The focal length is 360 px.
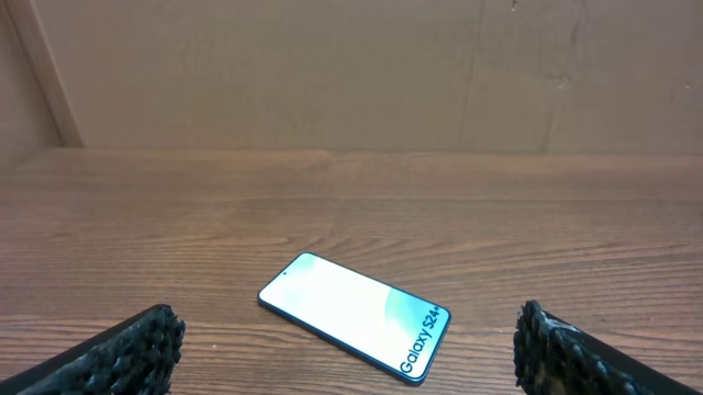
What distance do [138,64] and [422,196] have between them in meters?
0.490

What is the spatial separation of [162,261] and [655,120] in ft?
2.493

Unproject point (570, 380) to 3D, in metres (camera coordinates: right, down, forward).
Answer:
(0.046, 0.039, 0.075)

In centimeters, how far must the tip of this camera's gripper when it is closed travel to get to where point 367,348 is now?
19.4

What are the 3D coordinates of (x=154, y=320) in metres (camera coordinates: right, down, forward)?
(-0.048, 0.030, 0.085)

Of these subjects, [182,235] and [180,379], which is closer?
[180,379]

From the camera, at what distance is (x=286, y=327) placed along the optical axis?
29.8cm

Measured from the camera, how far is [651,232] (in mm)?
415

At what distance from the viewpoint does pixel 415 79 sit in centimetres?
56.4

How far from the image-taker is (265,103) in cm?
59.0

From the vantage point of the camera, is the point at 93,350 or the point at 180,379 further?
the point at 180,379

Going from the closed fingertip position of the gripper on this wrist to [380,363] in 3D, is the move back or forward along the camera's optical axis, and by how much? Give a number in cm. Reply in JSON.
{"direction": "forward", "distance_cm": 16.6}

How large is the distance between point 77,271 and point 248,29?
39.3 cm

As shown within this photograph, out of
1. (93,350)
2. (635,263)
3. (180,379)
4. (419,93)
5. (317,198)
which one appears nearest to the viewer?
(93,350)

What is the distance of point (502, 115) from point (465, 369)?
449 millimetres

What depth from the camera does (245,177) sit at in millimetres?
538

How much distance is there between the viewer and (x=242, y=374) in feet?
0.856

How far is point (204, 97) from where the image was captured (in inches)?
23.16

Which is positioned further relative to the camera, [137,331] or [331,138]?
[331,138]

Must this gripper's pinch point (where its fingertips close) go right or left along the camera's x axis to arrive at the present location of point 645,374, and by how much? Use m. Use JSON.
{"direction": "right", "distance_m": 0.051}

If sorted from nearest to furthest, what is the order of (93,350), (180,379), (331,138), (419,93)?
(93,350)
(180,379)
(419,93)
(331,138)

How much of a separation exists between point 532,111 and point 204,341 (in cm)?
57.3

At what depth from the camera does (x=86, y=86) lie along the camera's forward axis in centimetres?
58.3

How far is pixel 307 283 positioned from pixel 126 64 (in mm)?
492

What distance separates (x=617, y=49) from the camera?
0.537m

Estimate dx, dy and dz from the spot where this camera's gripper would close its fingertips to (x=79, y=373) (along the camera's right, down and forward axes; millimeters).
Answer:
(-48, -2, -32)

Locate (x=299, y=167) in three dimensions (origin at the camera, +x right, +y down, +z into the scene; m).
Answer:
(-0.085, -0.049, 0.568)
